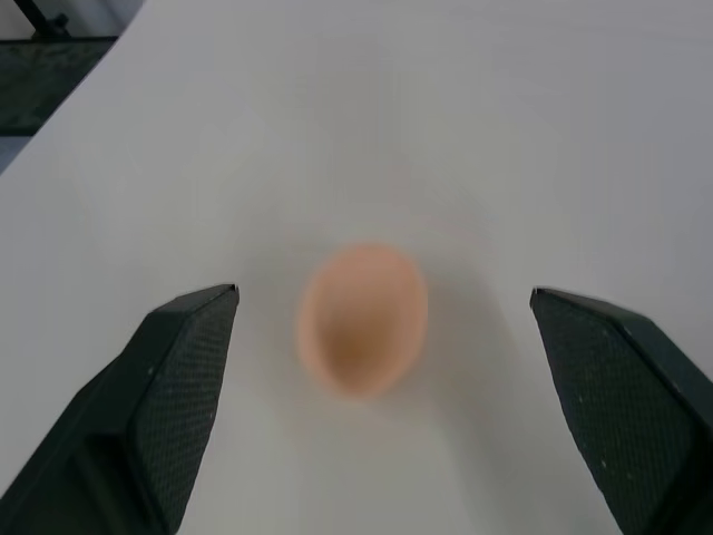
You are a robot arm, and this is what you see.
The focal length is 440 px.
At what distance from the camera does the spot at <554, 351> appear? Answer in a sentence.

That's 9.2 cm.

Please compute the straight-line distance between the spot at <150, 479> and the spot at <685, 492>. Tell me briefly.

Estimated: 7.3 cm.

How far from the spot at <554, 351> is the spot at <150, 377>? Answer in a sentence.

I'd say 7.7 cm.

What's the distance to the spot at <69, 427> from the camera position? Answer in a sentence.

Its depth is about 5.7 cm.

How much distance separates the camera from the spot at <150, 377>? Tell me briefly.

Around 6.1 cm.

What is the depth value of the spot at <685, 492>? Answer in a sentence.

I'd say 5.8 cm.

